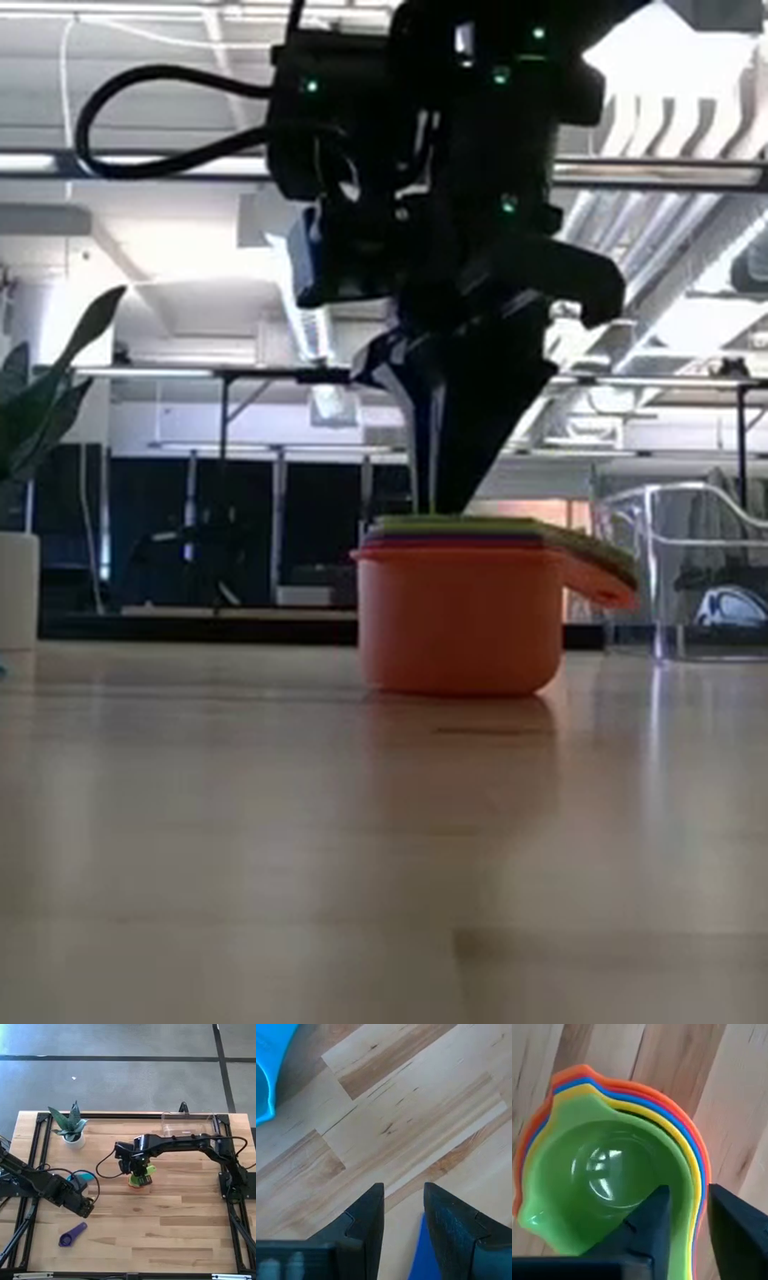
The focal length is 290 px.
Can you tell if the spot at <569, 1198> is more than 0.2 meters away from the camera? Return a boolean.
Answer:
false
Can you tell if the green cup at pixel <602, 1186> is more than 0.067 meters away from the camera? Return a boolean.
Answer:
true
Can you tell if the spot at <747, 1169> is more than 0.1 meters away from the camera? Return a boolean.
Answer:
true
